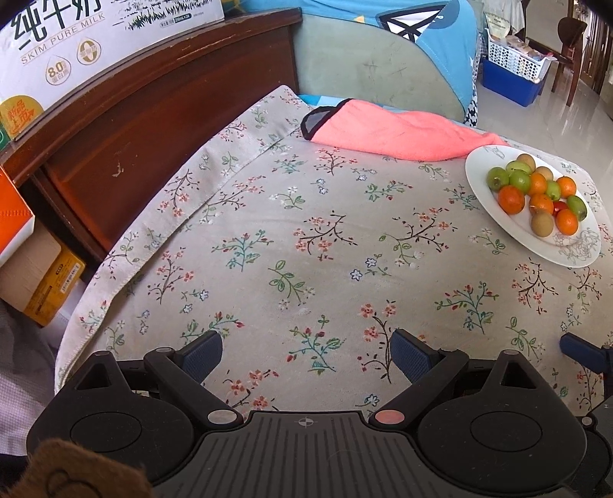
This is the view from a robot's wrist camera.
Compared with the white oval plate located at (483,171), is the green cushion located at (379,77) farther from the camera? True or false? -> True.
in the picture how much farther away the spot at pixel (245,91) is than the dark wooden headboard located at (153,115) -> 10.9 centimeters.
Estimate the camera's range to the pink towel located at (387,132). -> 32.1 centimeters.
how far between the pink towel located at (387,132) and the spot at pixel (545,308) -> 26.8 centimeters.
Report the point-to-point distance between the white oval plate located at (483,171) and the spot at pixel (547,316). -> 18.7 centimeters.
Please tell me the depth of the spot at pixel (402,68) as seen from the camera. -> 37.0 centimeters.
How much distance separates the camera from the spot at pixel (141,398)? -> 6.1 centimeters.
